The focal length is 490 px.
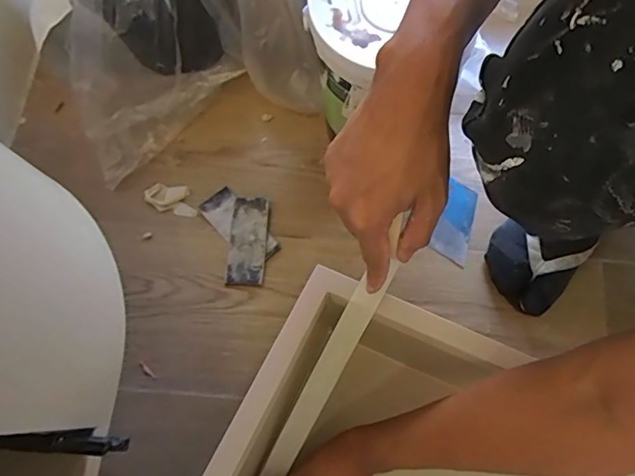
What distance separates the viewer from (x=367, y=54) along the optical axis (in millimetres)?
469

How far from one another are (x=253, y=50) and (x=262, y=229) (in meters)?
0.218

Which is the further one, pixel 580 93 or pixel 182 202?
pixel 182 202

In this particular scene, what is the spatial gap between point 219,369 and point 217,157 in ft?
0.928

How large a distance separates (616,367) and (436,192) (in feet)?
0.511

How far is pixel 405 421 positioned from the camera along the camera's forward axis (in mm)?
420

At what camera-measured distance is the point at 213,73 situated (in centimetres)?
68.2

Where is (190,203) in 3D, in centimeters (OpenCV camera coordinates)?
(-16.2, -4.4, 66.2)

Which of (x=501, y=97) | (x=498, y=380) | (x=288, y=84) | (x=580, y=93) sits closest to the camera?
(x=580, y=93)

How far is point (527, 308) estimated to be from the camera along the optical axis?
0.562 m

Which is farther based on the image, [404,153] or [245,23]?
[245,23]

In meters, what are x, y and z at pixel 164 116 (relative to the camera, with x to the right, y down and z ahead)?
(-0.204, -0.165, 0.698)

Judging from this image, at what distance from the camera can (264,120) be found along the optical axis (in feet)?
2.310

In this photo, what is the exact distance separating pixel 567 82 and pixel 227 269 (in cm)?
49.2

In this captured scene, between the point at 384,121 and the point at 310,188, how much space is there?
339mm

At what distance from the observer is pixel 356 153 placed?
0.341 metres

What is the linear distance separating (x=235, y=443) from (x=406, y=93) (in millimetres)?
295

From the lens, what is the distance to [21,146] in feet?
2.332

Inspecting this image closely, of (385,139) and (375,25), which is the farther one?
(375,25)

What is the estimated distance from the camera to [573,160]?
0.689 ft

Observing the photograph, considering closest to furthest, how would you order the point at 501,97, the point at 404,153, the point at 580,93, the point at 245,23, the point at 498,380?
the point at 580,93 < the point at 501,97 < the point at 404,153 < the point at 498,380 < the point at 245,23

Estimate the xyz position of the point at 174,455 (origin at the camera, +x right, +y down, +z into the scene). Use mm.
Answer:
(-157, 243, 559)

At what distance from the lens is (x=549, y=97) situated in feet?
0.694
